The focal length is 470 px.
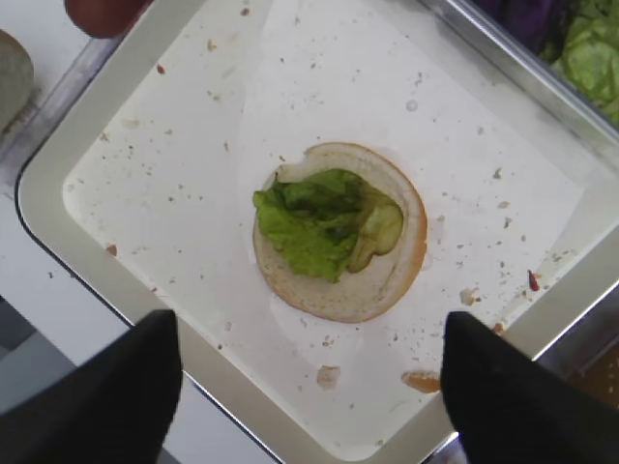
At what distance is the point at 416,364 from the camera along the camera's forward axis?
259 mm

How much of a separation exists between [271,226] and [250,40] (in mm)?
103

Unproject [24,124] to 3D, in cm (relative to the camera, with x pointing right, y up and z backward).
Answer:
(-15.9, 5.2, -26.3)

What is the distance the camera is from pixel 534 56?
0.191 m

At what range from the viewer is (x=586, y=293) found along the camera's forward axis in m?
0.231

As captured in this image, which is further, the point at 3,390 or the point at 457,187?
the point at 3,390

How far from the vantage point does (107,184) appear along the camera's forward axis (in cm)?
26.5

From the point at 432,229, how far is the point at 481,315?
2.08 inches

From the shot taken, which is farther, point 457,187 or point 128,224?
point 128,224

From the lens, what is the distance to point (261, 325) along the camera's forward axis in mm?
266

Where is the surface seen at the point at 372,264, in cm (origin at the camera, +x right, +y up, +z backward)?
(3.1, -2.4, -24.3)

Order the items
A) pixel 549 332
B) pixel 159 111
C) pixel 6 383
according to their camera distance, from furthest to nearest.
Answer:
pixel 6 383
pixel 159 111
pixel 549 332

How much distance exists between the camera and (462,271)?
251 mm

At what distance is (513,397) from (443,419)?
0.184 m

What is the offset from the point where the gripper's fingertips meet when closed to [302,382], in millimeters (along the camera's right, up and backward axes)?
(-5, -60, -148)

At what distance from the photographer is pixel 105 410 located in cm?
8.1

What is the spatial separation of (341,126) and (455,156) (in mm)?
61

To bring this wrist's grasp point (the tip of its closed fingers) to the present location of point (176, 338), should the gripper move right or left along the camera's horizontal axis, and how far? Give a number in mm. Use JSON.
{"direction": "left", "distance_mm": 33}

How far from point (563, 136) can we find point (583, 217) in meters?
0.042

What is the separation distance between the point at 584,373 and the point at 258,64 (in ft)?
0.724

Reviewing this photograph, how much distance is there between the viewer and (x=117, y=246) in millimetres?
269

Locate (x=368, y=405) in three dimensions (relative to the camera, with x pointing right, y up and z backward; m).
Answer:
(0.032, -0.105, -0.265)

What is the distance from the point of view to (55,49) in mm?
258

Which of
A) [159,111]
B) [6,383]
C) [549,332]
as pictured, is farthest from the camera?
[6,383]

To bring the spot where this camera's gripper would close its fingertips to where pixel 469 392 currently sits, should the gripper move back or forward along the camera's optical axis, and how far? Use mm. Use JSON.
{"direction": "back", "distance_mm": 18}

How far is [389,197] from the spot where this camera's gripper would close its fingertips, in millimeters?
129
